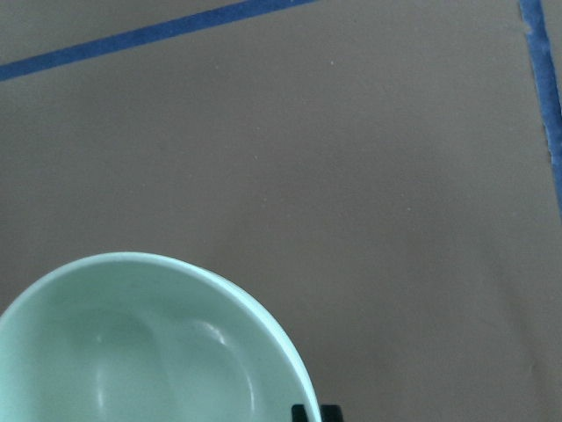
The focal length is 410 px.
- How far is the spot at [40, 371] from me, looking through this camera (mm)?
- About 183 mm.
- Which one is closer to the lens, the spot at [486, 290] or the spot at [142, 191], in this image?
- The spot at [486, 290] is in front.
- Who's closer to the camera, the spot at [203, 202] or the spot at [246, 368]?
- The spot at [246, 368] is nearer.
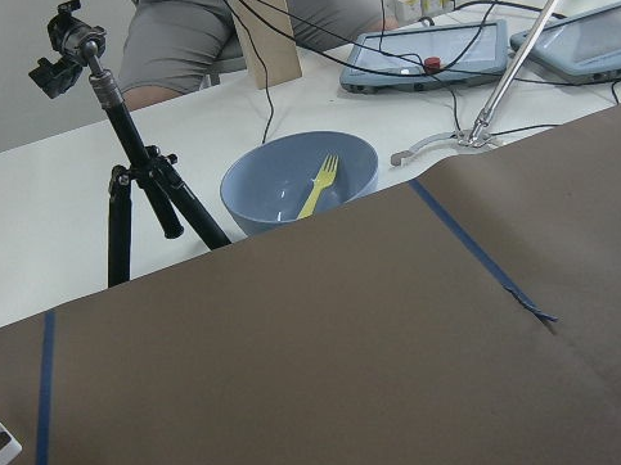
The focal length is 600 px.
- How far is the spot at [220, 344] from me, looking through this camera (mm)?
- About 523 mm.
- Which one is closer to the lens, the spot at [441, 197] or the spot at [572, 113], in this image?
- The spot at [441, 197] is in front.
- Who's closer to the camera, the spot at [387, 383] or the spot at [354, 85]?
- The spot at [387, 383] is nearer.
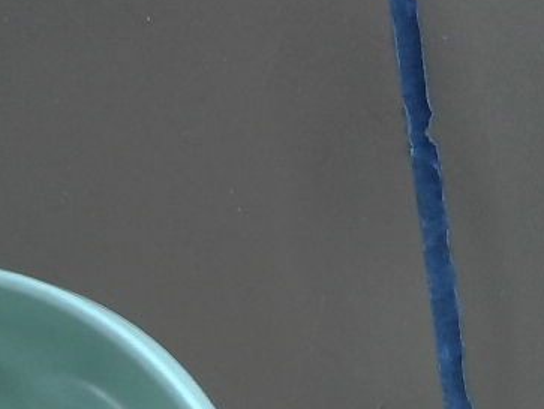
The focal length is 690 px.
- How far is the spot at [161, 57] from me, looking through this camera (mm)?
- About 278 mm.
